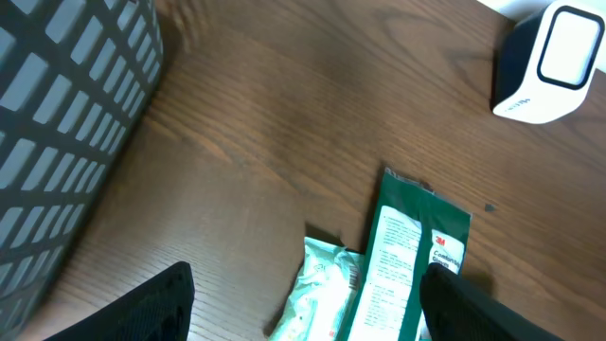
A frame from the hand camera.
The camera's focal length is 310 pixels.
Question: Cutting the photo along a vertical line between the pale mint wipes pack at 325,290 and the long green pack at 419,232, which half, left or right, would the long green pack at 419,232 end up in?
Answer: right

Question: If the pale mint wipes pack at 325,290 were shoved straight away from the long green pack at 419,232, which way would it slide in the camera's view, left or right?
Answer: left

